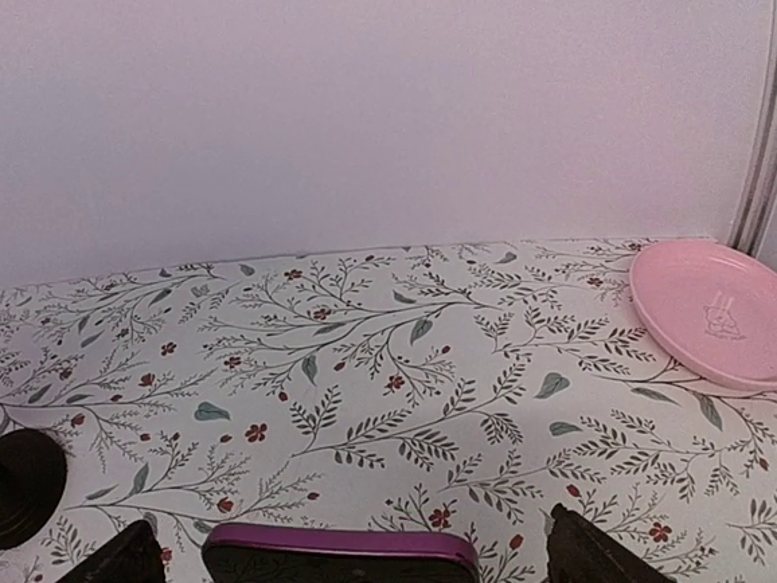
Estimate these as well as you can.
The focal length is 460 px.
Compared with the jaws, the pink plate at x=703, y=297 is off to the right.
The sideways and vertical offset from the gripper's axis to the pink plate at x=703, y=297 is 33 cm right and 4 cm down.
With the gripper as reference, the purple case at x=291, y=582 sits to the left.
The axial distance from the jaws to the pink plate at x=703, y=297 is 25 cm.
